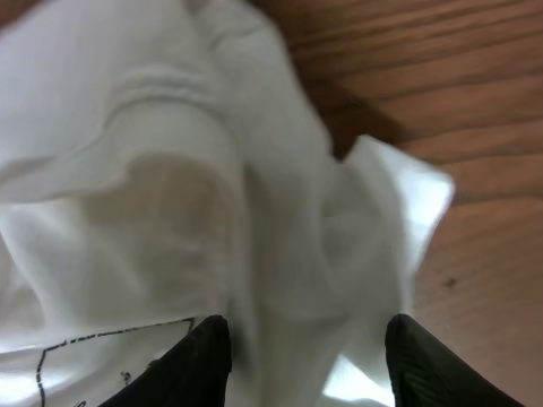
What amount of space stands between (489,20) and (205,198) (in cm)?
13.2

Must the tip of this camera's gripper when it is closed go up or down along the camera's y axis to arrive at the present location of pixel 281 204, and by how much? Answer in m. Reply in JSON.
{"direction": "up", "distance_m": 0.034}

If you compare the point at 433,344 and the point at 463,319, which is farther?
the point at 463,319

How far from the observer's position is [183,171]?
5.37 inches

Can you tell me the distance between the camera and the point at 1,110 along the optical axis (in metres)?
0.140

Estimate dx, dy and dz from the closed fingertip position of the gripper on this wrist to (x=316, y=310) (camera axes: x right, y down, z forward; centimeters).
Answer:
(0.7, 0.3, 3.2)

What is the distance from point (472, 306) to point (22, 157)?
0.182m

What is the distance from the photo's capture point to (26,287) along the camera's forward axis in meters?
0.135

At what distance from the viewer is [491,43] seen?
0.138m

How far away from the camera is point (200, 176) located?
13.7 centimetres

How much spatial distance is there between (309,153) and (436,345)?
0.080 m

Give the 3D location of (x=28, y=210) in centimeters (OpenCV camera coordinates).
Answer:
(-8.0, 0.2, 13.0)

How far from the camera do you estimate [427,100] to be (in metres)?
0.140

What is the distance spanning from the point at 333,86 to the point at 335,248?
6.2 centimetres

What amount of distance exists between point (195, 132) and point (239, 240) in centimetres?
4.2

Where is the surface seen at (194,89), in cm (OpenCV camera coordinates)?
(-2.8, -4.2, 13.8)

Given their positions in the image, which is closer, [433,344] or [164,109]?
[433,344]

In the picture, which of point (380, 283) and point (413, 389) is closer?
point (413, 389)

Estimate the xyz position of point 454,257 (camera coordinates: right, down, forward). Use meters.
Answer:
(0.075, 0.022, 0.144)

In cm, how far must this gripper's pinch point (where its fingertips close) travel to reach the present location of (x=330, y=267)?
3.8

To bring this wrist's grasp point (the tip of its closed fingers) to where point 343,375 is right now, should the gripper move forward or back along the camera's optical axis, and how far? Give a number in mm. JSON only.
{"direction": "forward", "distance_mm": 28}

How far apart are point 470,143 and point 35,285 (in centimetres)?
16.6

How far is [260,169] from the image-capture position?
0.136 m

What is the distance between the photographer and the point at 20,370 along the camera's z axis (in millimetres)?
132

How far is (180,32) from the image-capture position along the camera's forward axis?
13.9cm
